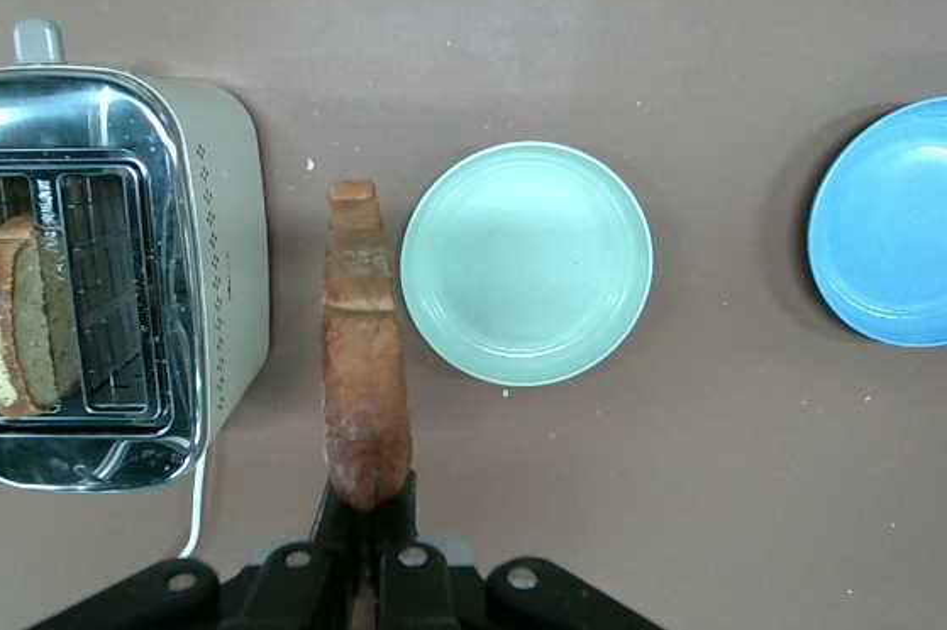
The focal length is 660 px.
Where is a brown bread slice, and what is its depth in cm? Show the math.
Pixel: (366, 346)
Endpoints: (323, 348), (403, 342)
Apparent size = √((403 − 323)² + (348 − 342)²) = 80 px
Actual size ≈ 1.8 cm
Distance = focal length × actual size / apparent size = 660 × 1.8 / 80 = 14.8 cm
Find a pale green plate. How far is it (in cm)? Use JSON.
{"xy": [527, 265], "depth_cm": 53.3}
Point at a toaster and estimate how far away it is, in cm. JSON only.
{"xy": [210, 283], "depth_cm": 38.5}
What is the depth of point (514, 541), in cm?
59.7
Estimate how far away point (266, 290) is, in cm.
52.3
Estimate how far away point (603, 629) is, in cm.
9.5
